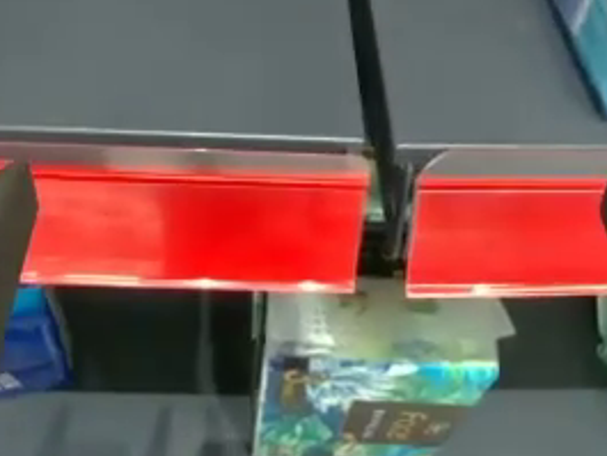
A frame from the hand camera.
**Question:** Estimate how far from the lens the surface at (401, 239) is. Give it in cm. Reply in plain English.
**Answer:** The range from the camera to the surface at (401, 239) is 23.8 centimeters.

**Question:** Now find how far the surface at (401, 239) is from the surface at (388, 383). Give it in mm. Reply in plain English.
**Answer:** A string stretched from the surface at (388, 383) to the surface at (401, 239) would measure 232 millimeters.

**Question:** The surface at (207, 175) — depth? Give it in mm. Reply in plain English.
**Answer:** The camera is separated from the surface at (207, 175) by 217 millimeters.

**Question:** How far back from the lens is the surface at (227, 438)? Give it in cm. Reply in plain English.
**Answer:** The camera is separated from the surface at (227, 438) by 60.5 centimeters.

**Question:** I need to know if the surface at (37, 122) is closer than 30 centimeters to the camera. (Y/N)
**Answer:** Y

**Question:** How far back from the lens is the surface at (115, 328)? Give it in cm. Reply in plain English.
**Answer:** In this image, the depth of the surface at (115, 328) is roughly 64.4 centimeters.

